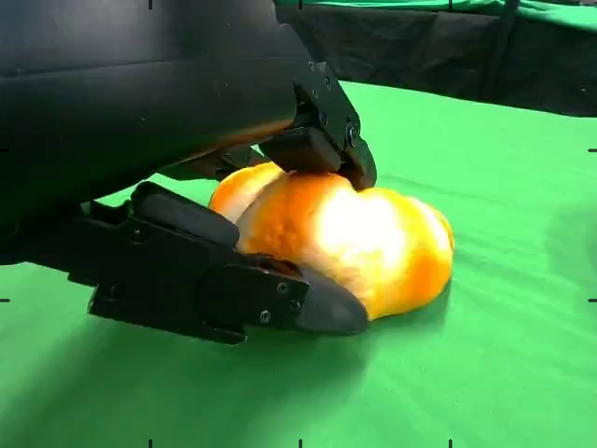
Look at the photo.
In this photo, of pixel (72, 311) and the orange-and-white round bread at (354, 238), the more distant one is pixel (72, 311).
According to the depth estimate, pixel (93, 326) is 5.5 in from the camera.
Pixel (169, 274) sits 3.3 in from the camera.
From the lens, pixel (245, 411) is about 4.4 in away.
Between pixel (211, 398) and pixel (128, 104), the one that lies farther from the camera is pixel (211, 398).
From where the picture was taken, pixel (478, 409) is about 4.4 in away.
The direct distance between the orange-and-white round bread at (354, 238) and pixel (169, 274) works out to 2.6 in.
